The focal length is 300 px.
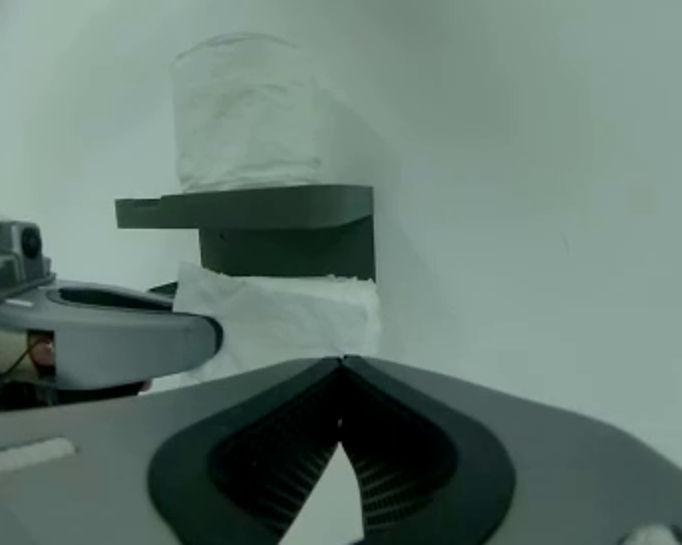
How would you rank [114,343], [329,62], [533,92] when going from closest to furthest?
[114,343] → [533,92] → [329,62]

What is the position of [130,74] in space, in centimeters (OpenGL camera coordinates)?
(-25.0, 21.9, -25.7)

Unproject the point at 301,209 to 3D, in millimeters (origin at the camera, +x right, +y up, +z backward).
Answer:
(-18, 29, -135)

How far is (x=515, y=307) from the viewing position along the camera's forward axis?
8.09 inches

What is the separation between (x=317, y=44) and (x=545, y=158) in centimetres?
19.6

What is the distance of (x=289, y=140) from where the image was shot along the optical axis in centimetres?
15.7

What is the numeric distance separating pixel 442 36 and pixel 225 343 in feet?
0.814

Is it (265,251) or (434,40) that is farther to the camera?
(265,251)

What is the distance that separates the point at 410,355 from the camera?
9.39 inches

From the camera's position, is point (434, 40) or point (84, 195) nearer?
point (434, 40)

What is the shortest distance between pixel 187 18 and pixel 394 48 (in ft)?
0.742

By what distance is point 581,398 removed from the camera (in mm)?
207

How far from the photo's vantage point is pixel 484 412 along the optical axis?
0.236ft

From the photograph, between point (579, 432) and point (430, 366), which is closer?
point (579, 432)

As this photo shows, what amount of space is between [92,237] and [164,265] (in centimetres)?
14.8

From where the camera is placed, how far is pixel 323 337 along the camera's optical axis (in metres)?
0.148

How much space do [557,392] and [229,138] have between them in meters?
0.299

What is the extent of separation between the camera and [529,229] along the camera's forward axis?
0.189 m

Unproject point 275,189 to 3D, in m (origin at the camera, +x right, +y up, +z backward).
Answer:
(-0.031, 0.038, -0.135)

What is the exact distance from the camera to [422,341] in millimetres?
233

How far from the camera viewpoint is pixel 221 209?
0.482 feet

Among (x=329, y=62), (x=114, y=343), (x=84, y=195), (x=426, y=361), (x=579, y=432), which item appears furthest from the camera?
(x=84, y=195)

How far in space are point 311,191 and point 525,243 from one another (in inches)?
6.18
